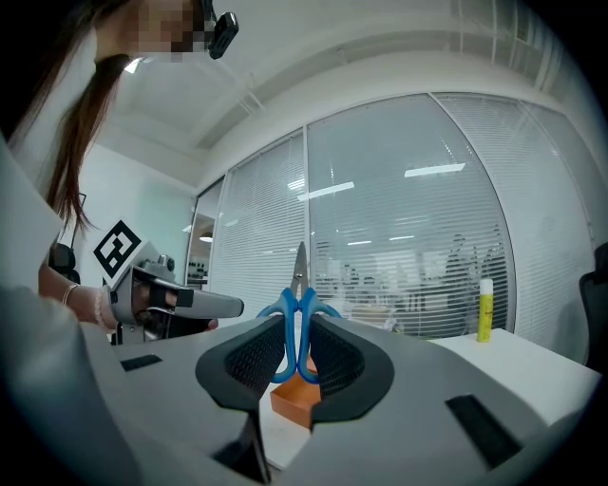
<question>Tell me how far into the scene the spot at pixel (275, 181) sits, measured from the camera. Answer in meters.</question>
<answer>About 1.074 meters.</answer>
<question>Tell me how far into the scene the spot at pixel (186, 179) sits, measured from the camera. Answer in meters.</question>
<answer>About 1.874 meters.</answer>
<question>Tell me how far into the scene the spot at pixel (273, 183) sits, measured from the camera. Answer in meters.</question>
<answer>About 1.083 meters.</answer>
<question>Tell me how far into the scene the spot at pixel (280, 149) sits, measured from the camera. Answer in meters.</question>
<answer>About 1.153 meters.</answer>
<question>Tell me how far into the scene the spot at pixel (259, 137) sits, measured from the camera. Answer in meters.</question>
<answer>About 1.359 meters.</answer>
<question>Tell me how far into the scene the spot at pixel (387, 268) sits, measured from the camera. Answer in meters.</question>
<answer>About 0.604 meters.</answer>
